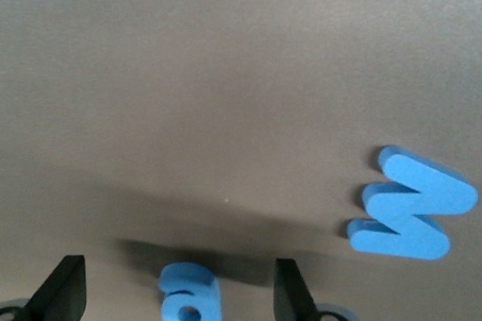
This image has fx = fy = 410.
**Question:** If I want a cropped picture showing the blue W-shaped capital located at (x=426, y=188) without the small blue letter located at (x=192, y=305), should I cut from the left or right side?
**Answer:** left

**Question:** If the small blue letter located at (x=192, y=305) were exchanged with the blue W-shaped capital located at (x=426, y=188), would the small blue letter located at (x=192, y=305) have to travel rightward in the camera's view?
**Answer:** yes

